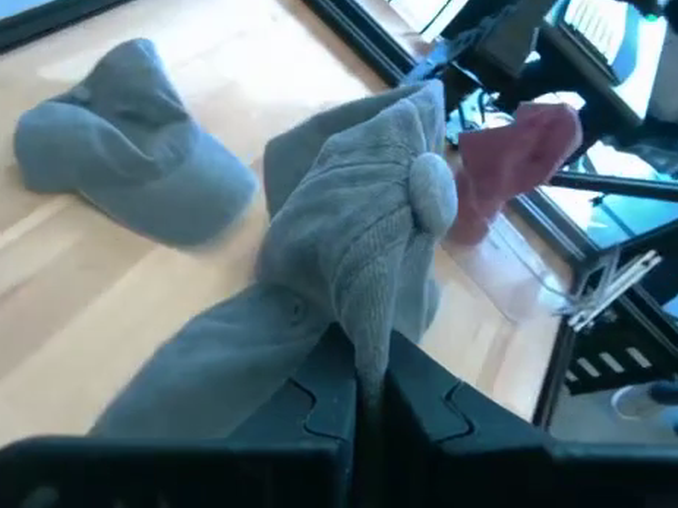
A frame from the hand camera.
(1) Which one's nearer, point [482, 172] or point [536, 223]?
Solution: point [482, 172]
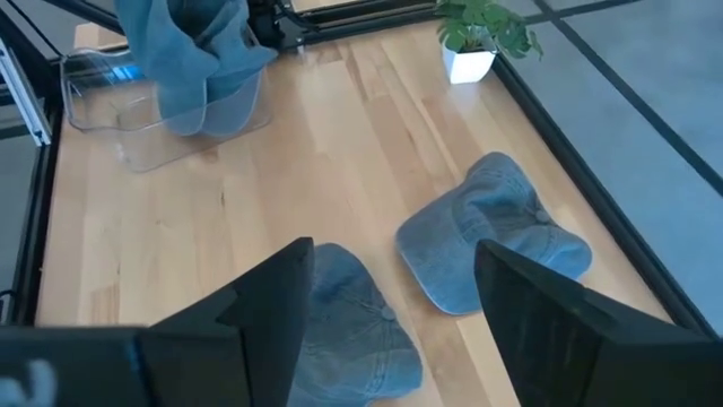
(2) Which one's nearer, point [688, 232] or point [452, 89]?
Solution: point [452, 89]
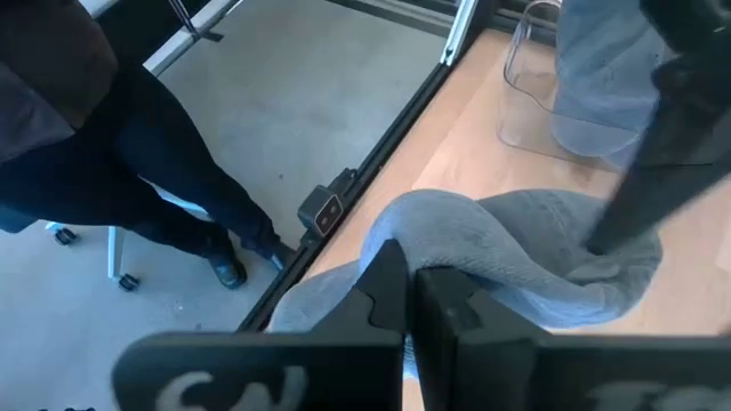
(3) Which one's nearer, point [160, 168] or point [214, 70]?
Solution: point [160, 168]
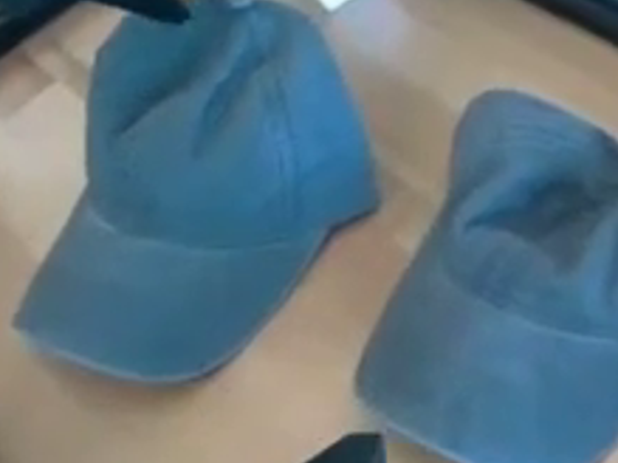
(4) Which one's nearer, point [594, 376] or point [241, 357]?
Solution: point [594, 376]
